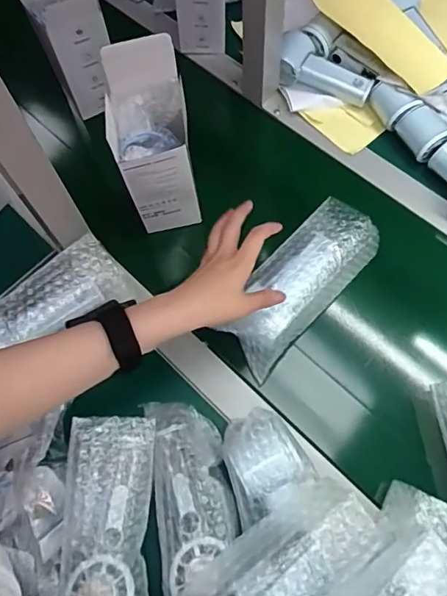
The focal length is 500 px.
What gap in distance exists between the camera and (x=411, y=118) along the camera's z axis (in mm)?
620

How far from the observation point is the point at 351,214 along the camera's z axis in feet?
1.866

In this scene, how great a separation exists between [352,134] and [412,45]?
0.596ft

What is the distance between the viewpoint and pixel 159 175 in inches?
20.60

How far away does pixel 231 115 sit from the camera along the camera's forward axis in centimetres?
74.0

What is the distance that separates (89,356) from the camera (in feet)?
1.415

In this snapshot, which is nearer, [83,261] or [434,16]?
[83,261]

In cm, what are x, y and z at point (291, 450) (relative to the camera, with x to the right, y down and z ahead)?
(6.3, 13.6, 48.6)

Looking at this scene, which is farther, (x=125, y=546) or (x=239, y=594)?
(x=125, y=546)

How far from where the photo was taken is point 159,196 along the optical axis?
0.562 metres

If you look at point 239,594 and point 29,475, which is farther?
point 29,475

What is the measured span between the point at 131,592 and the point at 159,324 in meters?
0.218

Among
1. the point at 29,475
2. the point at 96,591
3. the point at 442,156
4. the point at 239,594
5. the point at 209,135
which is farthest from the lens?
the point at 209,135

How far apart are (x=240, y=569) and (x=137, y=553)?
102 mm

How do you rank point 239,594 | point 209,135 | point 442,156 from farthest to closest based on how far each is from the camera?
1. point 209,135
2. point 442,156
3. point 239,594

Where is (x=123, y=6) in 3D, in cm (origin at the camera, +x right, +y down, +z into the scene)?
(-16.9, -49.2, 78.1)

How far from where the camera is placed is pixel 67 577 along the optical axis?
0.458 m

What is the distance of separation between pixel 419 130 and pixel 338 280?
0.767 ft

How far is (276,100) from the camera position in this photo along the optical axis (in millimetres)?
706

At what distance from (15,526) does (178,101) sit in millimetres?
427

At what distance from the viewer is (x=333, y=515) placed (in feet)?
1.350

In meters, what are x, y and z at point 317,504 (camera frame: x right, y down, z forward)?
(0.075, 0.160, 0.426)

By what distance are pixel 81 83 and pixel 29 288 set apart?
303 millimetres
